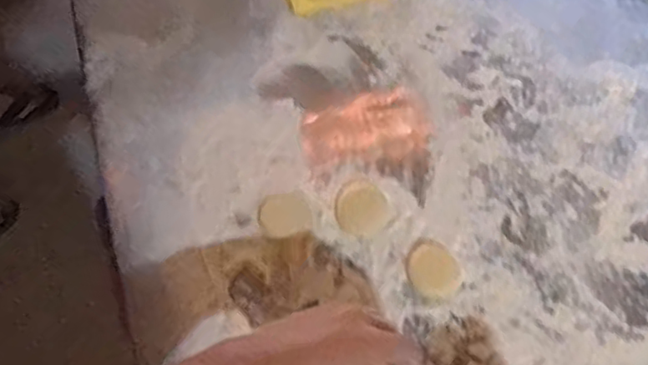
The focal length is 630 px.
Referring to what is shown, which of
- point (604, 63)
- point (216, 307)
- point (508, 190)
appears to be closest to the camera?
point (216, 307)

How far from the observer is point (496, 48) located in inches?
27.57

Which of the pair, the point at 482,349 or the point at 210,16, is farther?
the point at 210,16

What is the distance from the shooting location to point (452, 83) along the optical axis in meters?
0.678

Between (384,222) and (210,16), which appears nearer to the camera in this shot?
(384,222)

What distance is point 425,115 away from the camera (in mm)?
660

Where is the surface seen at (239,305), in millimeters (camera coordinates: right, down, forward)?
(-76, 110, 562)

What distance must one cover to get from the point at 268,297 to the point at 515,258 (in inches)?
9.32

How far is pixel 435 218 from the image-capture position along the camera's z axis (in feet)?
1.998

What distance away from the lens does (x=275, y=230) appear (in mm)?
589

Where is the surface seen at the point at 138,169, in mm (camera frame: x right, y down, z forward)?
(-182, -12, 617)

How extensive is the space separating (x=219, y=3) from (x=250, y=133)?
176 mm

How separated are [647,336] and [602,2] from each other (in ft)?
1.247

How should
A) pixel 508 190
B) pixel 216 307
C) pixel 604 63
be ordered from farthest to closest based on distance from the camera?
pixel 604 63 > pixel 508 190 > pixel 216 307

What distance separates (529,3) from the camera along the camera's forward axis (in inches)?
28.47

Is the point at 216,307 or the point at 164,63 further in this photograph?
the point at 164,63

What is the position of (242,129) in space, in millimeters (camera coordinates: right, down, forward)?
(-83, -53, 639)

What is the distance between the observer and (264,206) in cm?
59.9

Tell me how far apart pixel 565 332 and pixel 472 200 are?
148 millimetres

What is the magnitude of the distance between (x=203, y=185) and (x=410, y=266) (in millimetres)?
214

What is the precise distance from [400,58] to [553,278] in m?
0.279

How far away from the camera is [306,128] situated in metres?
0.643

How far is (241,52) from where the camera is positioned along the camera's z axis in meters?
0.684
